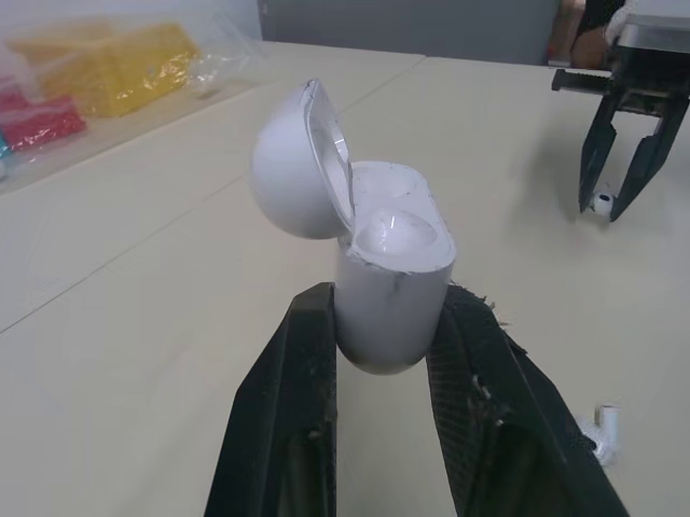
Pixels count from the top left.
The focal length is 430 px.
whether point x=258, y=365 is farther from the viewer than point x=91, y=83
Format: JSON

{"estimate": false}

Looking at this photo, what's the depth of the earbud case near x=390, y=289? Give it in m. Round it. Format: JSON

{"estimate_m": 0.07}

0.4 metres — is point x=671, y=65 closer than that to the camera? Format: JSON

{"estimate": true}

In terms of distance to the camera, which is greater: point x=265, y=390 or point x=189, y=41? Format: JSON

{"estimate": "point x=189, y=41"}

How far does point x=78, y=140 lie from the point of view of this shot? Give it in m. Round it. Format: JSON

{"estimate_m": 0.42}

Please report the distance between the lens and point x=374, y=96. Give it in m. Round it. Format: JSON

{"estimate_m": 0.49}

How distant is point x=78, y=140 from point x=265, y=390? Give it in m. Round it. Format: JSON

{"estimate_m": 0.46}

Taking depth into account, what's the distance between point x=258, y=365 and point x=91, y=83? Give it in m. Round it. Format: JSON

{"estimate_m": 0.48}

